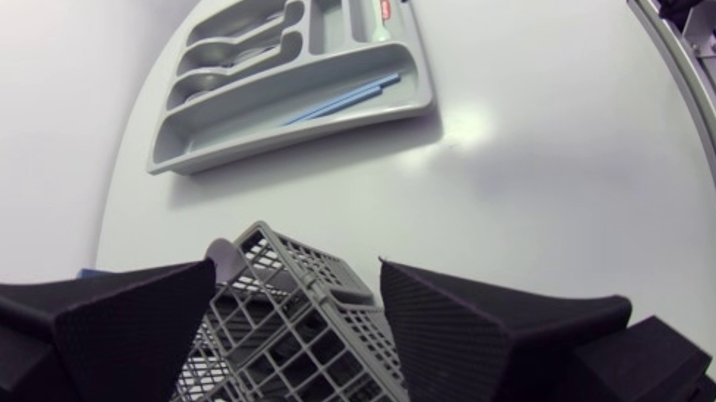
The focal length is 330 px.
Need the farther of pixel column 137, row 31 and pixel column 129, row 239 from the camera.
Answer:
pixel column 137, row 31
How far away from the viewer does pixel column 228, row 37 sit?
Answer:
18.9 inches
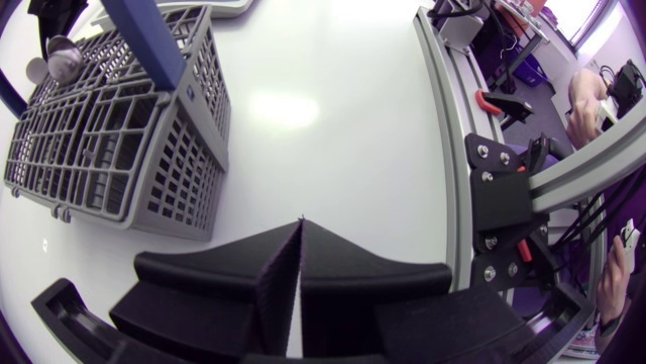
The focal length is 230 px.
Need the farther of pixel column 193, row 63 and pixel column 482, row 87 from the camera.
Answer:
pixel column 482, row 87
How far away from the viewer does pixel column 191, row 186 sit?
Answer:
5.4 inches
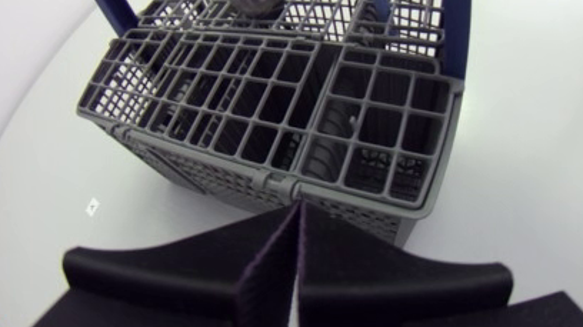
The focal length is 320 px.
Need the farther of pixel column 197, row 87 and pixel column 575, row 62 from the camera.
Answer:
pixel column 575, row 62
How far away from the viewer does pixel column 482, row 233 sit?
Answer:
7.9 inches
